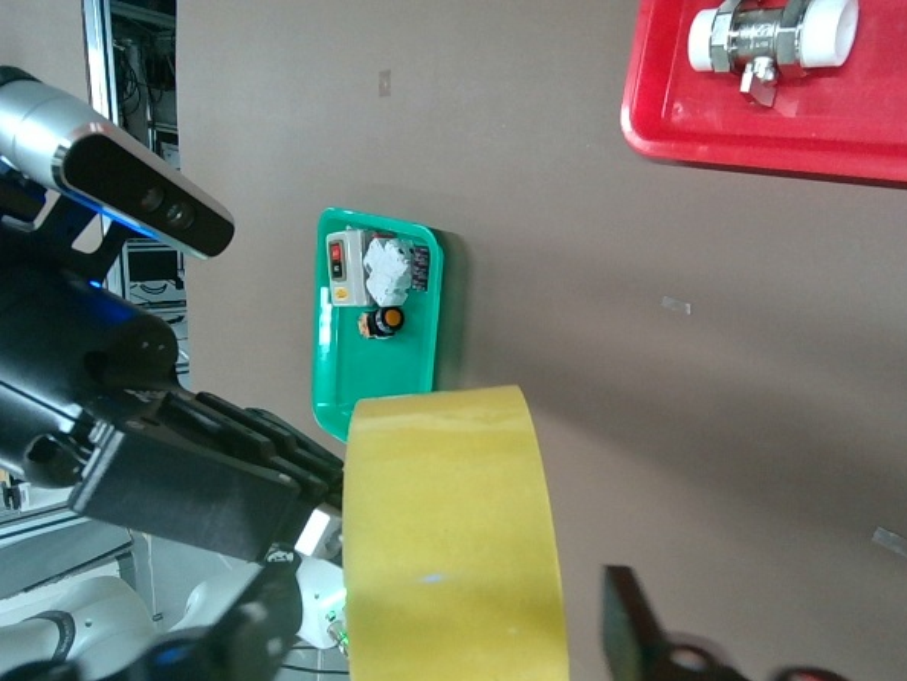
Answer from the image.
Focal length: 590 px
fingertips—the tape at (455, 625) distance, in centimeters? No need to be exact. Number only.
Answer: 4
